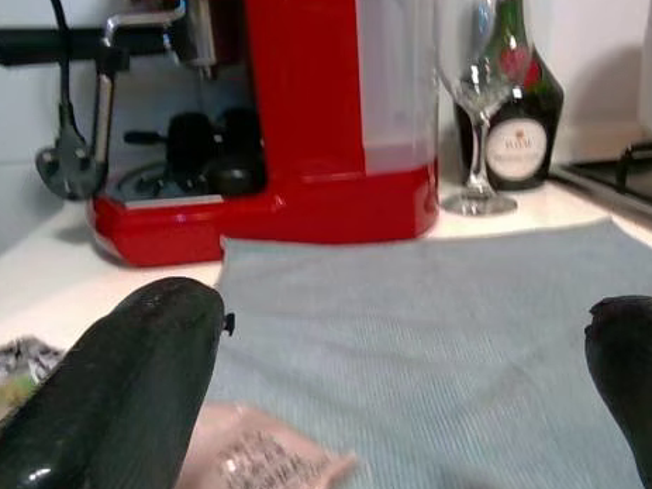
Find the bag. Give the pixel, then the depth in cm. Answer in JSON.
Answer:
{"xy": [220, 486], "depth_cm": 16.2}

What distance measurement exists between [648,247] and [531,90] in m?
0.190

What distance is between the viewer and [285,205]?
39.1 centimetres

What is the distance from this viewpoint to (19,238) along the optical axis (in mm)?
603

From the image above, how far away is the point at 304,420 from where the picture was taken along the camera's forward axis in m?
0.209

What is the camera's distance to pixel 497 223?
44.2 cm

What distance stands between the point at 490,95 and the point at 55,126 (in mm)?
409

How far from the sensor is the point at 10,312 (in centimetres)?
34.6

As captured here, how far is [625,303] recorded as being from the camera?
9.1 centimetres

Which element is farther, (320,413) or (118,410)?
(320,413)

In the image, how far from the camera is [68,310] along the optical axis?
340 mm

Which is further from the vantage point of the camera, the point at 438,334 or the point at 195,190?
the point at 195,190

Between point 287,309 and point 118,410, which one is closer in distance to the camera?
point 118,410

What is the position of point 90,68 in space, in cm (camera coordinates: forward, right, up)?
(54.6, -21.8, 16.3)

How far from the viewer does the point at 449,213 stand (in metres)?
0.471

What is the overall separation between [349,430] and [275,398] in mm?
38

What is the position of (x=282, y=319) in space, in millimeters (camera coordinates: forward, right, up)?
(297, -23, -39)

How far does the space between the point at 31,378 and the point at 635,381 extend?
19.2cm
